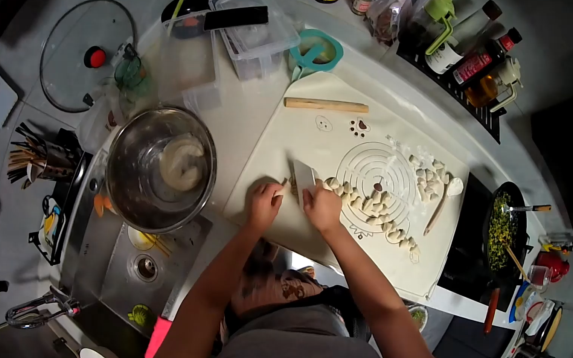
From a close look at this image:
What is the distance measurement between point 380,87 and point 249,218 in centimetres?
57.4

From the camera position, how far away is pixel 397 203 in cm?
61.9

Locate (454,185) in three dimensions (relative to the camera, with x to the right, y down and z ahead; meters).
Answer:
(0.549, 0.021, 0.611)

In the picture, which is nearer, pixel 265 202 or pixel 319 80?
pixel 265 202

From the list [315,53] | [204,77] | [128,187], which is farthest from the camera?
[204,77]

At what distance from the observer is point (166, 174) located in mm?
526

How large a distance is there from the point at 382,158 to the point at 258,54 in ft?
1.440

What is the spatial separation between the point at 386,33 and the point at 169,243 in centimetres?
94.7

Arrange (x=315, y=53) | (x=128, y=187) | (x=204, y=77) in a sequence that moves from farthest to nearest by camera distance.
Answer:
(x=204, y=77), (x=315, y=53), (x=128, y=187)

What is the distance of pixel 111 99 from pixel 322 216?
59.7 centimetres

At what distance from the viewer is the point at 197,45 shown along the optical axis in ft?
1.953

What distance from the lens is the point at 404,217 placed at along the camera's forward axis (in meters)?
0.619

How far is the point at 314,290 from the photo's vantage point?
0.474 meters

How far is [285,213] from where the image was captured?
593 mm

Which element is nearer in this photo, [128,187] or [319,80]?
[128,187]

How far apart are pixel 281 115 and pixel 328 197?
277 millimetres

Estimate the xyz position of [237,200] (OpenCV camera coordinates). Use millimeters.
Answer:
(-124, 55, 575)

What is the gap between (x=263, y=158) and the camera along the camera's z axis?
0.599 metres

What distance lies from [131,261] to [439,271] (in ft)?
3.613

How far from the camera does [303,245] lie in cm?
57.9

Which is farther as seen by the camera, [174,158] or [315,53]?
[315,53]

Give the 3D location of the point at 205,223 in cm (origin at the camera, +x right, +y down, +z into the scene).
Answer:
(-21.1, 11.7, 57.1)

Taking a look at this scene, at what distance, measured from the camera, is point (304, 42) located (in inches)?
22.91
